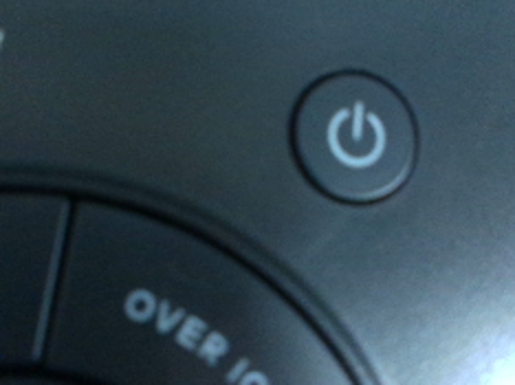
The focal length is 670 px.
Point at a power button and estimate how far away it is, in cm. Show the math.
Position in the image: (355, 137)
Endpoints: (354, 73), (354, 201)
Size in the image = 201 - 73 = 128 px
True size ≈ 1.2 cm
Distance from the camera = focal length · true size / size in the image = 670 · 1.2 / 128 = 6.3 cm
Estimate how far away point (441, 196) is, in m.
0.06
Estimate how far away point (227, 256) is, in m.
0.06
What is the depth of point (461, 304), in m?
0.06
